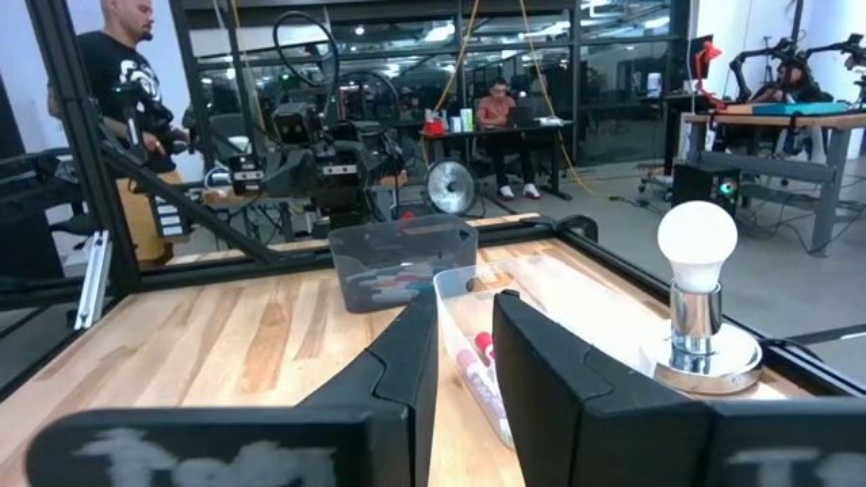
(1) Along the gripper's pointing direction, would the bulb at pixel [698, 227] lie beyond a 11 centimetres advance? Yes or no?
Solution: Yes
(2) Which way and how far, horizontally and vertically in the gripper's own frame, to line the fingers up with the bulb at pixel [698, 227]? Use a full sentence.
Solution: Aligning the claw with the bulb at pixel [698, 227] in the gripper frame takes 20.7 centimetres to the right and 6.0 centimetres down.
